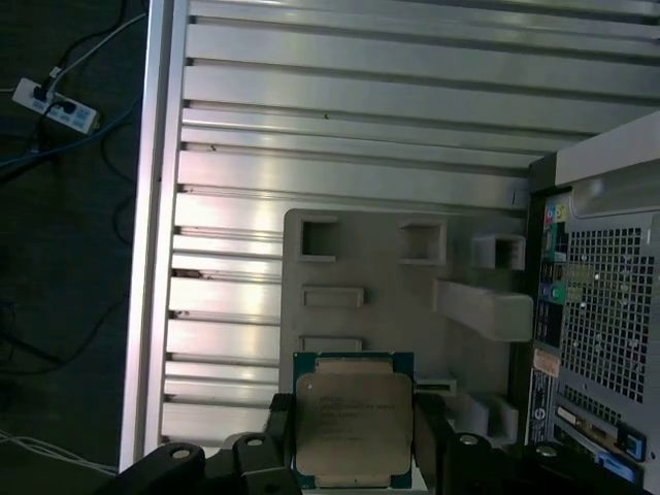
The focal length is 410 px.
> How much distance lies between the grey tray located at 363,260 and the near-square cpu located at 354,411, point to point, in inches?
They're about 9 in apart.
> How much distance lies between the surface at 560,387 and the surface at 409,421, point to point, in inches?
They're about 10 in apart.
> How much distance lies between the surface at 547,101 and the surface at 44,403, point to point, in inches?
They're about 57 in apart.
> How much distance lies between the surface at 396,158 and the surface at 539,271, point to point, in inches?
They're about 7 in apart.
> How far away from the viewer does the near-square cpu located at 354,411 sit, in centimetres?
Maybe 15 cm.
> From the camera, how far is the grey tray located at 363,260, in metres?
Estimated at 0.38 m.
